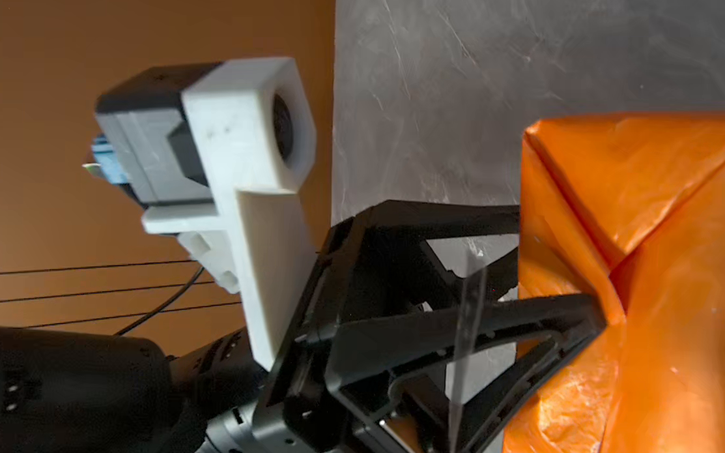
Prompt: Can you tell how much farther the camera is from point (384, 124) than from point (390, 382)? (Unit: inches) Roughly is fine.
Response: 17in, approximately.

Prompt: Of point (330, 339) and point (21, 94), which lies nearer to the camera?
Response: Point (330, 339).

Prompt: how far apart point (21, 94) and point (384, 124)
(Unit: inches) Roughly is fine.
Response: That's roughly 18in.

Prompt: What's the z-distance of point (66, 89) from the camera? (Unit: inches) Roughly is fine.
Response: About 26in from the camera.

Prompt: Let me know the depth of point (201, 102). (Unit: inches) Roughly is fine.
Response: Somewhere near 5in.

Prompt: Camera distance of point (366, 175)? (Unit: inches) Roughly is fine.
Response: Looks like 24in.

